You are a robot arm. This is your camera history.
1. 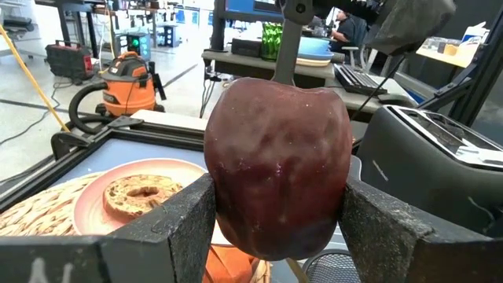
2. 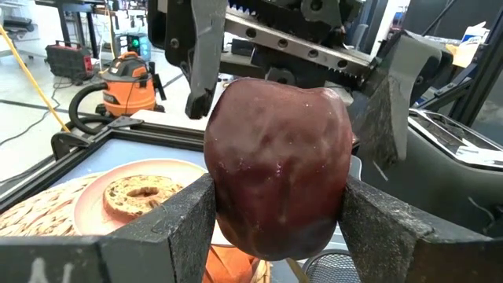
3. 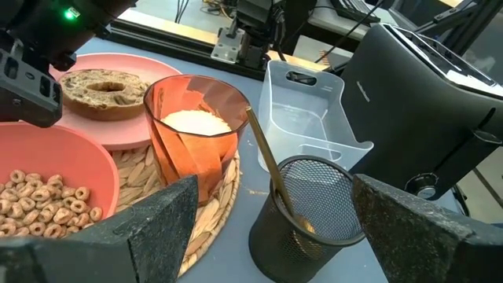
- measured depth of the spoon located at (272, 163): 0.178 metres
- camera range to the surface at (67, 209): 0.206 metres
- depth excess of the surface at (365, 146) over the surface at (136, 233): 0.269 metres
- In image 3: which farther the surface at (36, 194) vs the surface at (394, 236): the surface at (36, 194)
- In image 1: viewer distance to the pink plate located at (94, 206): 0.352 metres
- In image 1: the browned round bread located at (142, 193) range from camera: 0.385 metres
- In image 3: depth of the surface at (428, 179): 0.320 metres
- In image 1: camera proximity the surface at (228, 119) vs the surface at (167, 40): the surface at (228, 119)
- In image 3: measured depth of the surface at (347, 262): 0.282 metres
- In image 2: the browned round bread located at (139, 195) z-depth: 0.382 metres
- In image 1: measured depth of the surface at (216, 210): 0.099 metres
